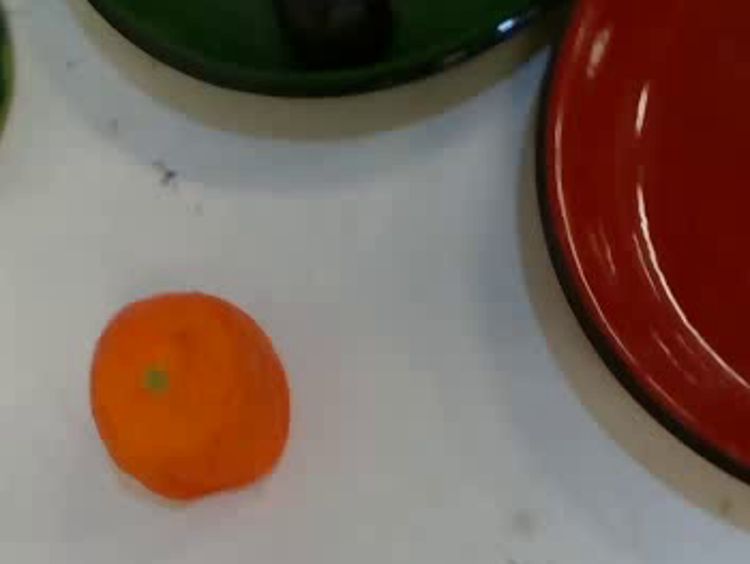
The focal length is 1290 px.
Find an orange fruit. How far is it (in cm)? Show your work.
Location: (191, 382)
Edges: (164, 294), (214, 492)
Span in the image = sqrt((214 - 164)^2 + (492 - 294)^2) = 204 px
Physical span ≈ 6.5 cm
Distance from the camera = focal length * physical span / span in the image = 1290 * 6.5 / 204 = 41.1 cm
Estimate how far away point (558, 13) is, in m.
0.44
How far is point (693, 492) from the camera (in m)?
0.41
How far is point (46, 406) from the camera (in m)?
0.46
